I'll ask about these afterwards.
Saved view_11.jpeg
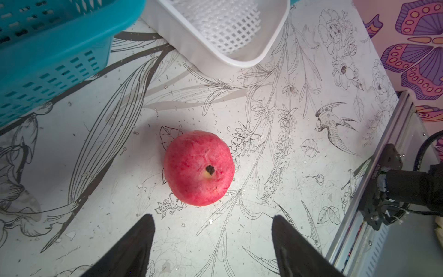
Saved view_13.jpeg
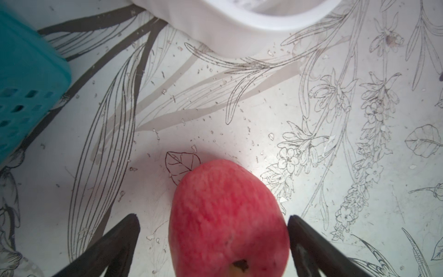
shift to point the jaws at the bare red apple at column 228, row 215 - Right: 6 millimetres and up: 23 millimetres.
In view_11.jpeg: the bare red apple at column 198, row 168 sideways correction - Left: 13 millimetres.
